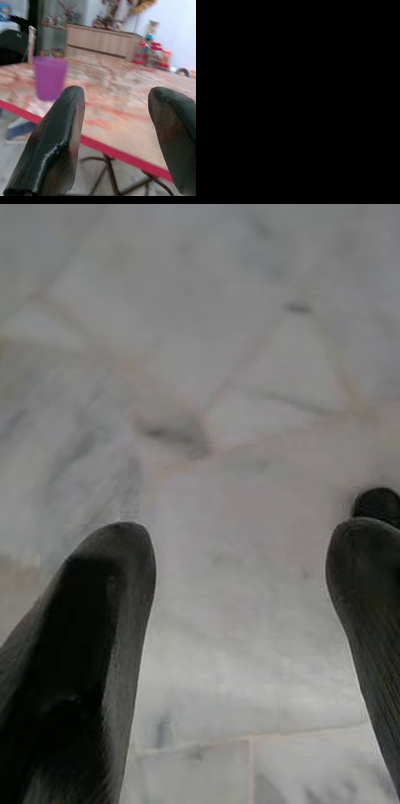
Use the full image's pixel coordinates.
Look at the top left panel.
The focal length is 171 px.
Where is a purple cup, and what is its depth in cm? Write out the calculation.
Pixel: (49, 78)
Opposite edges: (34, 78), (64, 78)
Apparent size = 64 − 34 = 30 px
Physical size ≈ 6.0 cm
Depth = focal length × physical size ÷ apparent size = 171 × 6.0 ÷ 30 = 34.2 cm
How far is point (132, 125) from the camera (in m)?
0.329
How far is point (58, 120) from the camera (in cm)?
6.2
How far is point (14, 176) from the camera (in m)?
0.050
